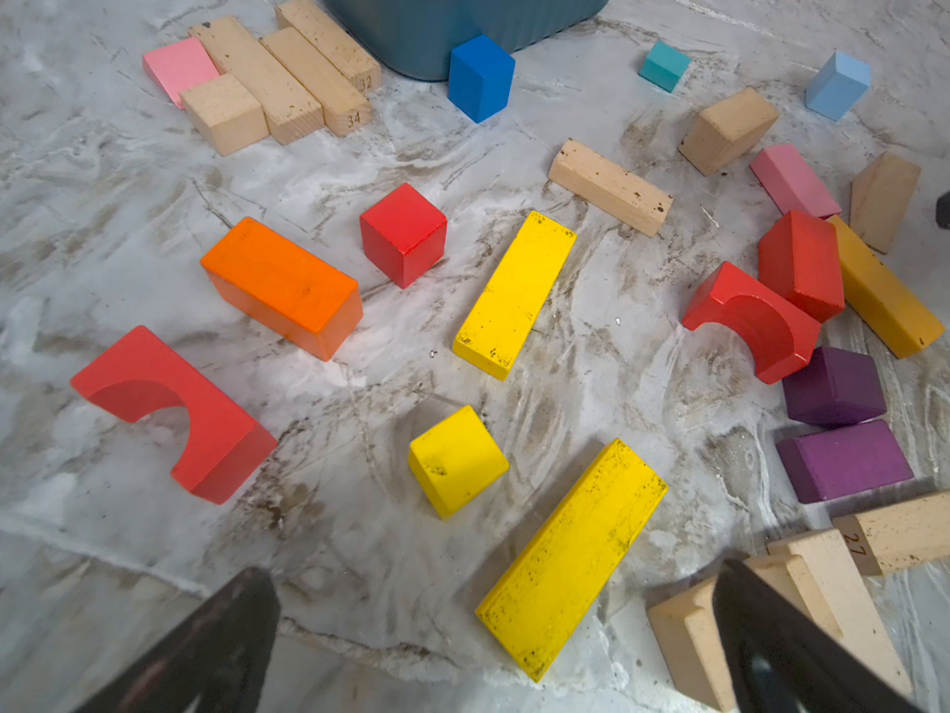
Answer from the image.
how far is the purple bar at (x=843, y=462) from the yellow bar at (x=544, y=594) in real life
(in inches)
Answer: 6.2 inches
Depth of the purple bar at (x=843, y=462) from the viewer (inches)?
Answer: 8.2 inches
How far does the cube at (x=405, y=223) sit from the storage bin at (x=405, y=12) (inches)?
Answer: 5.0 inches
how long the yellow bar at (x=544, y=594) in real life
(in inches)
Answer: 3.4 inches
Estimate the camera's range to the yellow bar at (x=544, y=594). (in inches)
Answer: 6.3 inches
